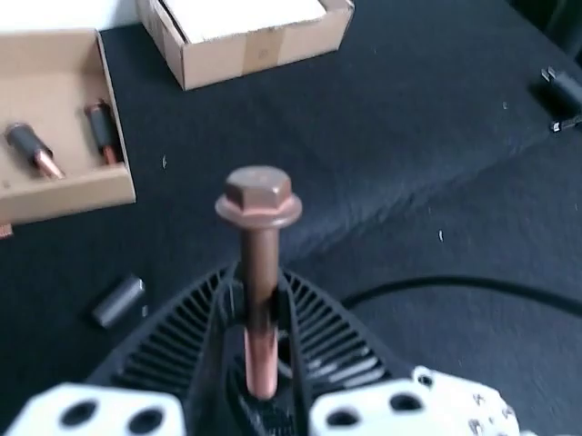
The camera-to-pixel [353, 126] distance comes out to 38 cm.
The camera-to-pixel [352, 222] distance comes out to 34 cm.
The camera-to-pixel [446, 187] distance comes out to 37 cm.
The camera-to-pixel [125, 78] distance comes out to 34 cm.
